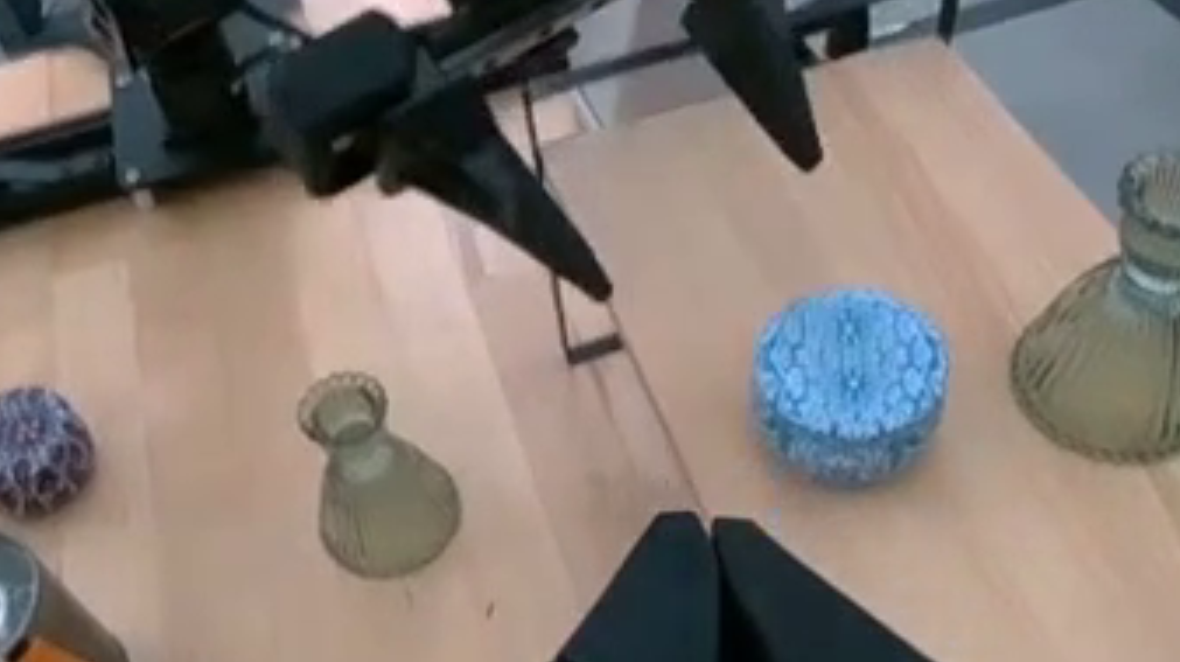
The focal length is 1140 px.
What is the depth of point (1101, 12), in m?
2.10
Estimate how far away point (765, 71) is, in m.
0.35
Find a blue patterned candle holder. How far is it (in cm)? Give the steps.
Location: (849, 359)
Opposite edges: (850, 288), (850, 485)
Span in the image = 485 - 288 = 197 px
Real span ≈ 6.6 cm
Distance = focal length × real span / span in the image = 1140 × 6.6 / 197 = 38.2 cm
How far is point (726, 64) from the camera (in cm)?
36.7
